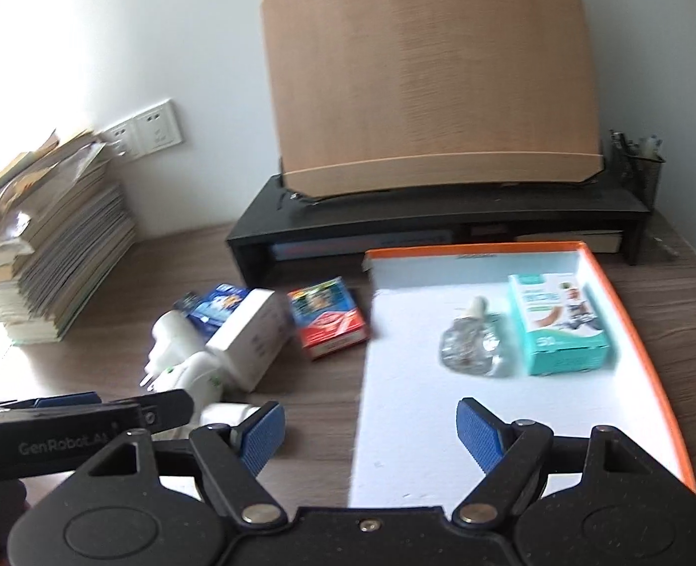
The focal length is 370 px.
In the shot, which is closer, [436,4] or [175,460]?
[175,460]

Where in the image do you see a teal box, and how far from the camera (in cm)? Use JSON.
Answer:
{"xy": [557, 324], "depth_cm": 26.9}

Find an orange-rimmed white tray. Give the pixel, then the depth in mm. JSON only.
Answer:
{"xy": [628, 328], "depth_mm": 231}

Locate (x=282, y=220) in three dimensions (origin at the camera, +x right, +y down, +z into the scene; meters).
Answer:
(-0.075, -0.072, 0.415)

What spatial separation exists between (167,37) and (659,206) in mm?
907

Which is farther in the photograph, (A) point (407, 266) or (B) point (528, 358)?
(A) point (407, 266)

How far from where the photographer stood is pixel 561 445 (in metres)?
0.076

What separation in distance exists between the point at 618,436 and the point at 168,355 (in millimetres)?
354

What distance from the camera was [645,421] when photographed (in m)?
0.192

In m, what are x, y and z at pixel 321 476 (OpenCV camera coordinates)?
(-0.021, 0.140, 0.244)

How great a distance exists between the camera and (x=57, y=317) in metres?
0.454

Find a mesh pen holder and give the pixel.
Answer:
(637, 168)

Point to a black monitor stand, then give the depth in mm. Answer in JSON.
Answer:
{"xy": [438, 217], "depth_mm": 363}

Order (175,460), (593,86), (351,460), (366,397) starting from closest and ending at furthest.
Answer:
(175,460)
(351,460)
(366,397)
(593,86)

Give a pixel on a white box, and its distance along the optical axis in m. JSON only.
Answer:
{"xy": [251, 337], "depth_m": 0.316}

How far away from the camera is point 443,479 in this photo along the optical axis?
0.221 m

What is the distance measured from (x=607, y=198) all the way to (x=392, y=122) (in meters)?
0.263

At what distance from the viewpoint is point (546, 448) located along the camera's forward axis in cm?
7.2

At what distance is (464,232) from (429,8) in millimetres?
282

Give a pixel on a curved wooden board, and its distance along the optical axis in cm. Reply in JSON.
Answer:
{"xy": [433, 93], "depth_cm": 37.0}

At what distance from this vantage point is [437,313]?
0.353 metres

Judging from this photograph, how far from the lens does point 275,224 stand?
40.9 cm

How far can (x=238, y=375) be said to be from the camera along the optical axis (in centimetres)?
30.6
